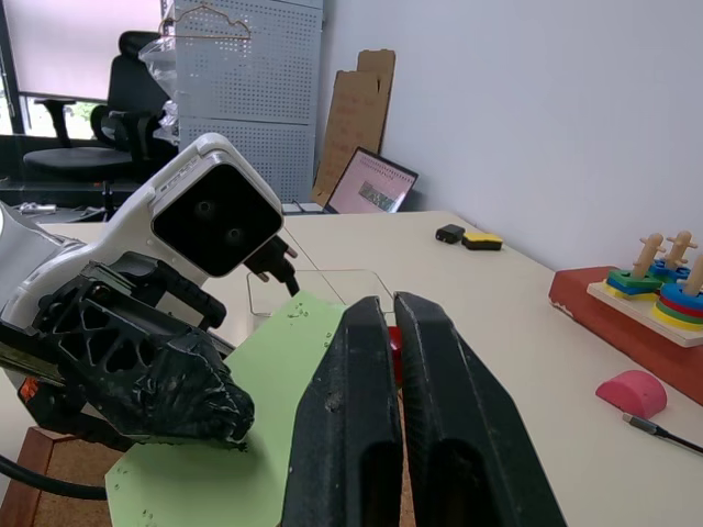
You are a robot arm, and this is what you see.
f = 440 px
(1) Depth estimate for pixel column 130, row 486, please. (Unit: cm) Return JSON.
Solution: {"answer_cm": 12}
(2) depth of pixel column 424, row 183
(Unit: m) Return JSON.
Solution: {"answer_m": 1.11}
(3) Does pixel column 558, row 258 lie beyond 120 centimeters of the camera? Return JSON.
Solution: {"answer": false}
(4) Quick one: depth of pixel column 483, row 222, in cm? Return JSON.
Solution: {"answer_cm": 91}
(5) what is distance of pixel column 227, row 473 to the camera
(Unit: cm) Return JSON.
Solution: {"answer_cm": 12}
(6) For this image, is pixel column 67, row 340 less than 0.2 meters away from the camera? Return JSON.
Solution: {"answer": true}
